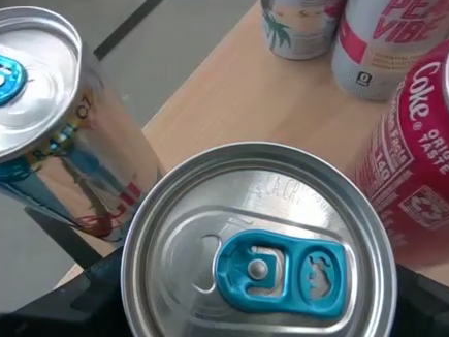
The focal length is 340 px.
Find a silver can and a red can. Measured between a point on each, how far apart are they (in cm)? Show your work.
Silver can: at (260, 278), depth ~ 6.7 cm
Red can: at (446, 175), depth ~ 9.1 cm
Offset in the image plane ~ 5.9 cm
Depth offset = 9.1 - 6.7 = 2.4 cm
Distance = sqrt(offset in the image plane**2 + depth offset**2) = sqrt(5.9**2 + 2.4**2) = 6.4 cm
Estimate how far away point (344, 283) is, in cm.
6.6
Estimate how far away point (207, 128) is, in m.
0.232
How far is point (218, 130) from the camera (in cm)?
23.0
